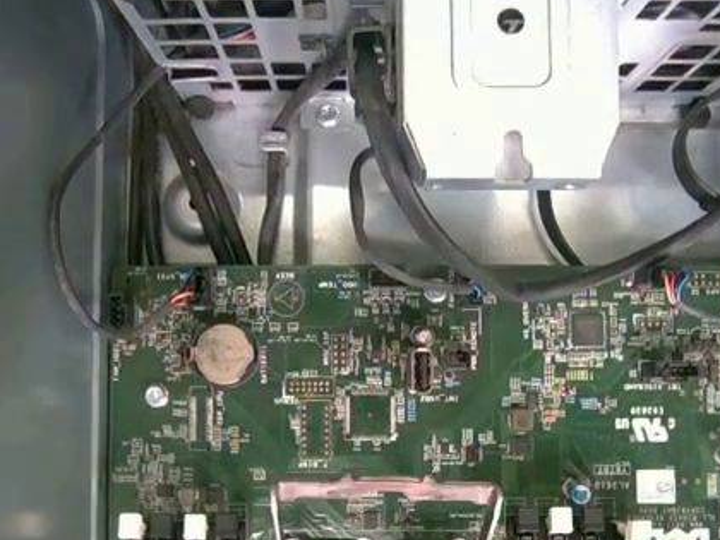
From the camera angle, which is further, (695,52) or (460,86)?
(695,52)

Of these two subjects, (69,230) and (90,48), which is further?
(90,48)

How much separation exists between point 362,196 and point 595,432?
11.4 centimetres

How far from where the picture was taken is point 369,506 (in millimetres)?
221

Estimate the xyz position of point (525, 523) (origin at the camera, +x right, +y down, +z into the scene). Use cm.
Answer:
(5.3, 8.1, 21.2)

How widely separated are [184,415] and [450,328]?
3.72 inches

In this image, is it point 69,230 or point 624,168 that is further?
point 624,168

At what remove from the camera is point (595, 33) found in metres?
0.156

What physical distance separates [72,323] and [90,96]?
0.075 meters

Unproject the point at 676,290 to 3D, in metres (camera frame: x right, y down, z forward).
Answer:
(0.099, 0.007, 0.213)

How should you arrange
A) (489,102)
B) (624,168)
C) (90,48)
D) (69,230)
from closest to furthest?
(489,102)
(69,230)
(90,48)
(624,168)

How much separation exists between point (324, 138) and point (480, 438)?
0.393 ft

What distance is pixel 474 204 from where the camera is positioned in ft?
0.816

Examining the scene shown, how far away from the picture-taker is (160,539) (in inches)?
8.16

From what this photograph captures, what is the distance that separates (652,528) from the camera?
223 mm

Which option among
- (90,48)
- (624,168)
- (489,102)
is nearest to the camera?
(489,102)

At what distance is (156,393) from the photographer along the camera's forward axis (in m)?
0.226

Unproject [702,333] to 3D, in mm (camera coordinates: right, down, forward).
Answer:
(116, 22, 231)

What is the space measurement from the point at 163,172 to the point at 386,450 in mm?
128

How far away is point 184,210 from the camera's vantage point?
0.818ft

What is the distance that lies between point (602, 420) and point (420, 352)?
68 millimetres

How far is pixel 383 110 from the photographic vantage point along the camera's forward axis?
0.165 m

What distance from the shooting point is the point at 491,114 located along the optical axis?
0.154m
